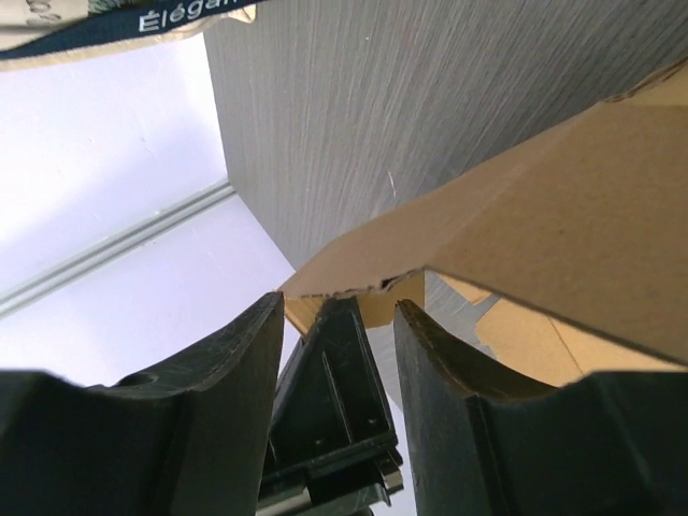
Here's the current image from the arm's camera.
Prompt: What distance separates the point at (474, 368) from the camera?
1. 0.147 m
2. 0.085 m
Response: 2

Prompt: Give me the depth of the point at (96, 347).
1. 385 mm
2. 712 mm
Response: 2

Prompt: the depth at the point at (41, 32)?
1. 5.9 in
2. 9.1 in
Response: 2

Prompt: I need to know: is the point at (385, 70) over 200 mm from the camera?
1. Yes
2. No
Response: 1

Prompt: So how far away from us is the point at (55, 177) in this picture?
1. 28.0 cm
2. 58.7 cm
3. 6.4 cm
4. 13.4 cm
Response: 2

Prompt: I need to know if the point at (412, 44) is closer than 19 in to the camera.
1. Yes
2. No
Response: 1

